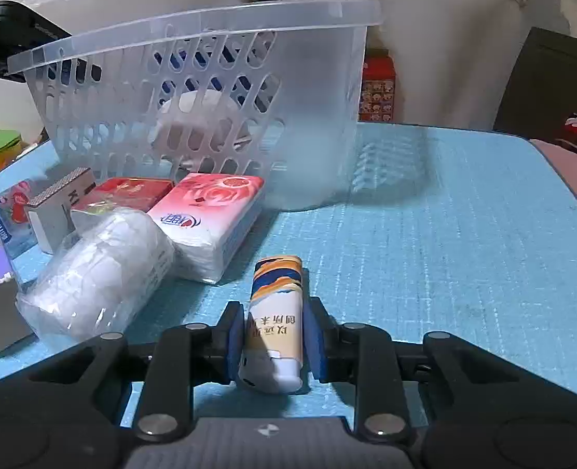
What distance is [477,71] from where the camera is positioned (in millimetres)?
992

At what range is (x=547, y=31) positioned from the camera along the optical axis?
0.818 meters

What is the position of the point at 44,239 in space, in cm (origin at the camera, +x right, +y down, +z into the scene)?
(-15.6, 0.5, 21.3)

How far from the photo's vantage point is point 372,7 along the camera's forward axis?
170mm

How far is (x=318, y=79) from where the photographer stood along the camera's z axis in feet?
0.614

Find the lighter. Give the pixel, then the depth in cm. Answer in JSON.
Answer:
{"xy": [276, 318], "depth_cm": 13.1}

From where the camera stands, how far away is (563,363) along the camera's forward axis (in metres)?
0.131

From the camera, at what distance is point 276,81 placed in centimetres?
18.9

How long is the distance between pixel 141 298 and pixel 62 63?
0.179 meters

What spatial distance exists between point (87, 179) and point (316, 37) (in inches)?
6.97

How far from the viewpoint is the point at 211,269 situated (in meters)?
0.183

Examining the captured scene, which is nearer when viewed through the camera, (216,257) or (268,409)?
(268,409)

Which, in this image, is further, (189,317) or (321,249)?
(321,249)

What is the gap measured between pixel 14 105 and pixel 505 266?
47.62 inches

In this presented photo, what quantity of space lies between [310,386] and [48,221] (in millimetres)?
187

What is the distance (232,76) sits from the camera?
0.631 feet

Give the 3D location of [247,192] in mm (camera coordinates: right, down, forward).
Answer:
(-22, -23, 210)

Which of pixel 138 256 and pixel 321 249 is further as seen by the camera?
pixel 321 249
